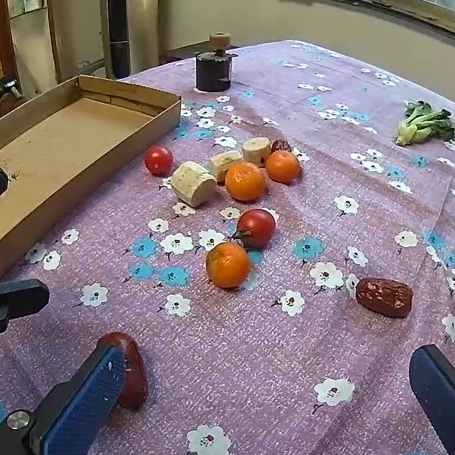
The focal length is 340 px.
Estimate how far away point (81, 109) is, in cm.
41.4
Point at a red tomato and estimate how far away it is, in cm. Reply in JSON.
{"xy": [255, 228], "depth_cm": 26.3}
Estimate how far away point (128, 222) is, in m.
0.284
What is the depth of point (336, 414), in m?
0.189
